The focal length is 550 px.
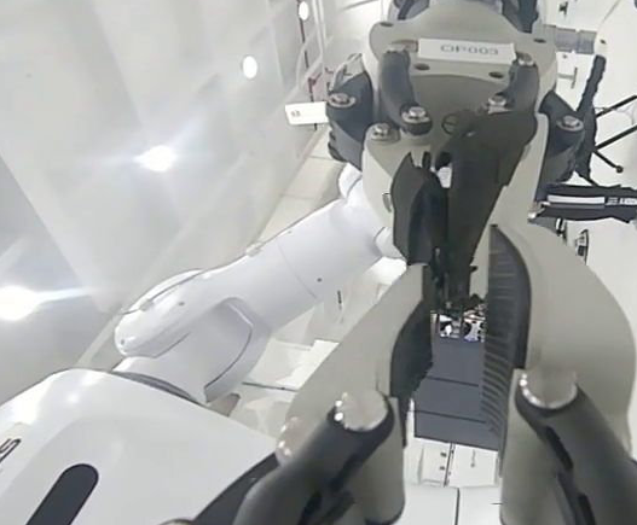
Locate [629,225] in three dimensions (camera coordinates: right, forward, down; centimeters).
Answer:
(198.7, 308.1, -24.2)

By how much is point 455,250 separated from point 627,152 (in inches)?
148.74

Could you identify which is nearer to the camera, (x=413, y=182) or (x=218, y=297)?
(x=413, y=182)

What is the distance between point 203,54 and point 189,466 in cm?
644.1

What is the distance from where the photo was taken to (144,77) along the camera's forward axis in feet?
19.06

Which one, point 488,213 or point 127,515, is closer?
point 488,213

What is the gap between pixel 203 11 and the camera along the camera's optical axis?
6.23 m

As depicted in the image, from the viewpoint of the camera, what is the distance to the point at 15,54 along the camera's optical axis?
16.001ft

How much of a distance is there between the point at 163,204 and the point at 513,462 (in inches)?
254.19

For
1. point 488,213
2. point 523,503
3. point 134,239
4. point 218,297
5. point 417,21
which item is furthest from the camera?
point 134,239

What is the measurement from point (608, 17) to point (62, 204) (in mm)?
4898

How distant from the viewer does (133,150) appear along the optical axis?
5878 millimetres

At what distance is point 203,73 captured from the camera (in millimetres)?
6338

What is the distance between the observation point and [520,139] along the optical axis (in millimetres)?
154

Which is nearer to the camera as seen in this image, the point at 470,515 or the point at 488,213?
the point at 488,213

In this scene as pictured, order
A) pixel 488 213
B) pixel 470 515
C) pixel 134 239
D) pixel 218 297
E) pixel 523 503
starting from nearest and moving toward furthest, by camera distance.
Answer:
pixel 523 503
pixel 488 213
pixel 470 515
pixel 218 297
pixel 134 239

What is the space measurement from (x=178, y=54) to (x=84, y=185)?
1684 millimetres

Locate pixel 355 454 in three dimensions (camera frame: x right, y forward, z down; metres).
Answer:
(0.006, 0.081, 0.029)

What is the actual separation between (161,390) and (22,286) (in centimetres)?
532.0

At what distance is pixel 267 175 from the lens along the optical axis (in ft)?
24.69

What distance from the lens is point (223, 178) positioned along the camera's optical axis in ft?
22.72

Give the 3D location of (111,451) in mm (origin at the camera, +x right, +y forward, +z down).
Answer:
(-141, 440, 139)

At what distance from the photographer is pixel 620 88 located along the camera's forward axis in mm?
3481
